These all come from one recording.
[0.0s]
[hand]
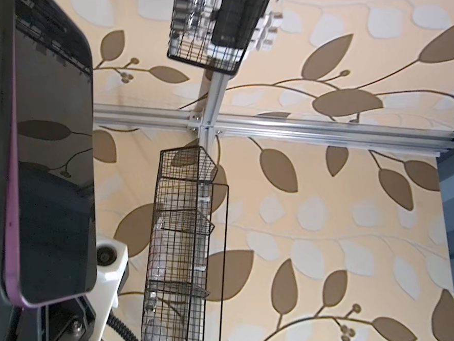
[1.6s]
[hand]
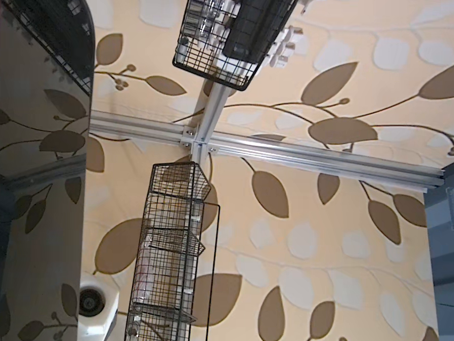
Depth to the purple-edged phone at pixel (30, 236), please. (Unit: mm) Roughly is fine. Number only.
97
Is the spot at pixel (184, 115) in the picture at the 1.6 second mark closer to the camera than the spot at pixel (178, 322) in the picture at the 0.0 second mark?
no
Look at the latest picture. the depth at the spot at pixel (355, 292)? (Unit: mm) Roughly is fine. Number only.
792
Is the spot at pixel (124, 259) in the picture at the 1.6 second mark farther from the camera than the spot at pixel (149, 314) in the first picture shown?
yes
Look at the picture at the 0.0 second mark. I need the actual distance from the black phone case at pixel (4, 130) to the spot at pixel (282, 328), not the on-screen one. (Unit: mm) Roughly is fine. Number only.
705
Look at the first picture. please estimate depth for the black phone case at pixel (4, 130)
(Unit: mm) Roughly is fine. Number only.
132
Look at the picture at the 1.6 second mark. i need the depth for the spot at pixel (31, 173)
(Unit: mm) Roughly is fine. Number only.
99
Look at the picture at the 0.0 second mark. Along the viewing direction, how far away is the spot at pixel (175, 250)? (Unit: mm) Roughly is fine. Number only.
699
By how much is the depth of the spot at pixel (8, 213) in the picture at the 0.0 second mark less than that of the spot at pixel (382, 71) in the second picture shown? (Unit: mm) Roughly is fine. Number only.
550
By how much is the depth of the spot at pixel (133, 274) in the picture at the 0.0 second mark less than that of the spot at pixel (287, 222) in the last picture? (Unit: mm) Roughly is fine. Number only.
112
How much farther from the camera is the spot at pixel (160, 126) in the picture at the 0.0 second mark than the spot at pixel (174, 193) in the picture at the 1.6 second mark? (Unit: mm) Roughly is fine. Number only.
132
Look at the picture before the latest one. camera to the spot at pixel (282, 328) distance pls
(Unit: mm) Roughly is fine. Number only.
725
